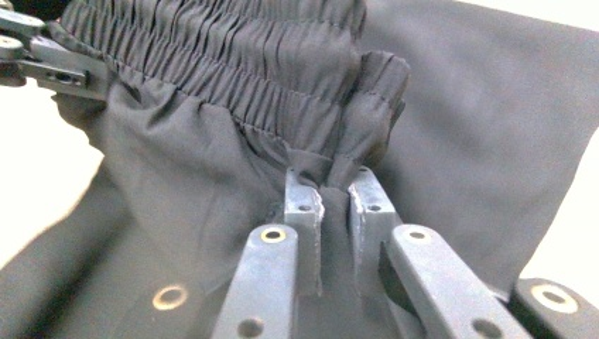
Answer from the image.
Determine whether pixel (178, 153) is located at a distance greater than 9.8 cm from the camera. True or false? true
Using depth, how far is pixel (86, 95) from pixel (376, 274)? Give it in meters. 0.177
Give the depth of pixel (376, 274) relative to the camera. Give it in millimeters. 81
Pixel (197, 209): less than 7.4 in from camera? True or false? true
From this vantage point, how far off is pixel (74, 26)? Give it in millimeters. 163
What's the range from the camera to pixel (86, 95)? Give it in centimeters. 16.8
